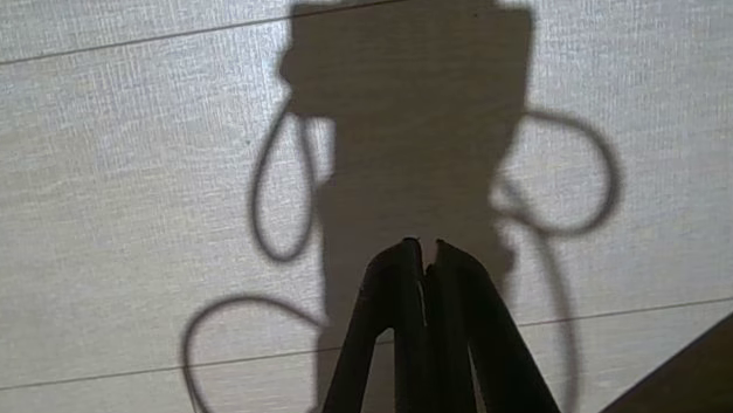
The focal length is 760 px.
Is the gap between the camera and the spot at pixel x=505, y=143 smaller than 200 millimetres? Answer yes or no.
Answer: No
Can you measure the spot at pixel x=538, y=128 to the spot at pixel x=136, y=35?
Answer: Just about 223 millimetres.
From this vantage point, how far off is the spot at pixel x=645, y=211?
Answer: Roughly 444 millimetres.
